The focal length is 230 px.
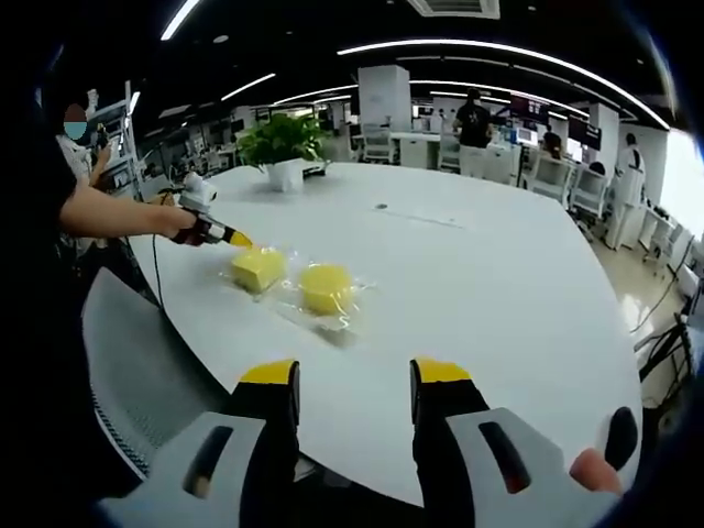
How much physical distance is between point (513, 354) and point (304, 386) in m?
0.273

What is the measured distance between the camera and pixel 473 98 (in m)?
1.969

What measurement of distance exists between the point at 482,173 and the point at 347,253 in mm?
2743

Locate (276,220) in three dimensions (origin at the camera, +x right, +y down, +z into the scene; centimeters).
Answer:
(-22.6, -11.5, 64.7)

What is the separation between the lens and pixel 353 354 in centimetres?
27.7

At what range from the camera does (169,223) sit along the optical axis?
340 millimetres

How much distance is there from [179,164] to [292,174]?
5.559 meters

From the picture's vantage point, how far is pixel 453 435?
4.7cm

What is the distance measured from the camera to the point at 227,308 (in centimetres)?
35.4

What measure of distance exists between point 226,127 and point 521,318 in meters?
6.646

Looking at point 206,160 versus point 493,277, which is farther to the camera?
point 206,160

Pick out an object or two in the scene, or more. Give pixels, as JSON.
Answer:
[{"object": "forearm", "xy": [116, 215]}]

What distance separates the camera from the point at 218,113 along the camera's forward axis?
14.264 feet

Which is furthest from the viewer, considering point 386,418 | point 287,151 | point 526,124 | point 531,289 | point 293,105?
point 293,105

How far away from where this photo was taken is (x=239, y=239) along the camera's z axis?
43.3 centimetres

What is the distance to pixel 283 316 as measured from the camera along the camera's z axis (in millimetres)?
338

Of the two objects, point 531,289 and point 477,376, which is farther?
point 531,289

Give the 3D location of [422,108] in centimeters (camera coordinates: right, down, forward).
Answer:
(176.9, -389.4, 486.7)
